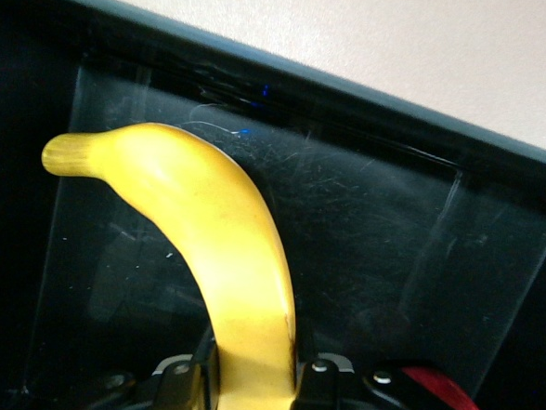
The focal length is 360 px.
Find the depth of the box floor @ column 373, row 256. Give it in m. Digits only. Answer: 0.224
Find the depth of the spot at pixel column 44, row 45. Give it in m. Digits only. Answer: 0.162
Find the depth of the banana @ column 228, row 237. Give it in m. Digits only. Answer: 0.129
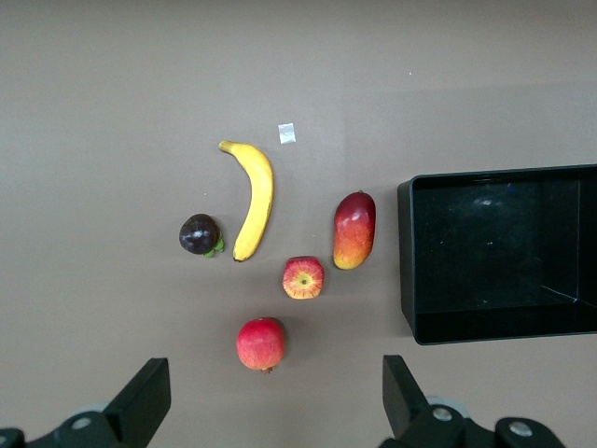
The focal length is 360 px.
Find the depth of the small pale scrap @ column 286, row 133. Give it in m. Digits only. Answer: 0.576
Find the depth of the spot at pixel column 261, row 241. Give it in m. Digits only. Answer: 0.596
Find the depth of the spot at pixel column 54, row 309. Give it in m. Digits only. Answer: 0.605
